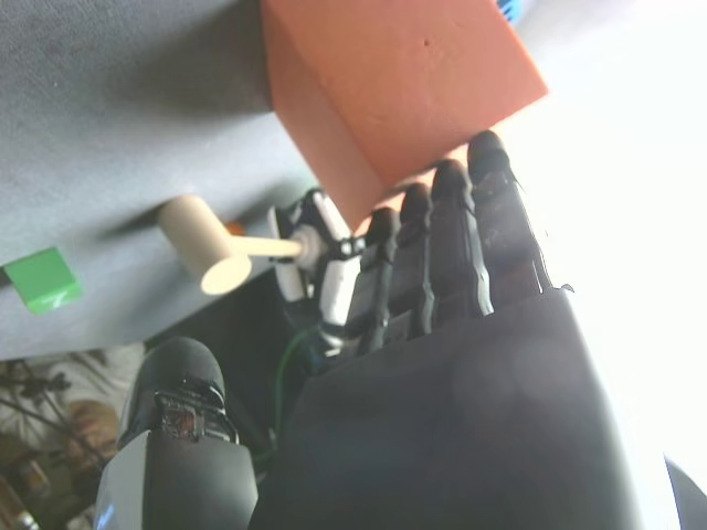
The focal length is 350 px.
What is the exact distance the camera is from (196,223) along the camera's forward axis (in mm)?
329

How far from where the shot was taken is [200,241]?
32.4 centimetres
